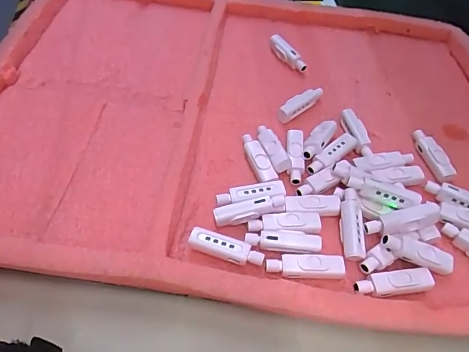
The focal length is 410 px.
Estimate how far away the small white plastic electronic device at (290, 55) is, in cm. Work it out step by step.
Edges: (270, 37), (305, 71)
Actual size ≈ 5.3 cm
Size in pixels = sqrt((305 - 270)^2 + (71 - 37)^2) = 49 px
Distance = focal length * actual size / size in pixels = 410 * 5.3 / 49 = 44.3 cm
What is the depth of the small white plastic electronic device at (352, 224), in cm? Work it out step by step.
Edges: (347, 188), (355, 260)
Actual size ≈ 5.6 cm
Size in pixels = sqrt((355 - 347)^2 + (260 - 188)^2) = 72 px
Distance = focal length * actual size / size in pixels = 410 * 5.6 / 72 = 31.9 cm
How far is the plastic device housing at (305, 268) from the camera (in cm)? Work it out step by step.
Edges: (265, 265), (345, 267)
Actual size ≈ 5.8 cm
Size in pixels = sqrt((345 - 265)^2 + (267 - 265)^2) = 80 px
Distance = focal length * actual size / size in pixels = 410 * 5.8 / 80 = 29.7 cm
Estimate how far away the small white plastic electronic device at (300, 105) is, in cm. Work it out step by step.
Edges: (278, 118), (322, 89)
Actual size ≈ 5.3 cm
Size in pixels = sqrt((322 - 278)^2 + (118 - 89)^2) = 53 px
Distance = focal length * actual size / size in pixels = 410 * 5.3 / 53 = 41.0 cm
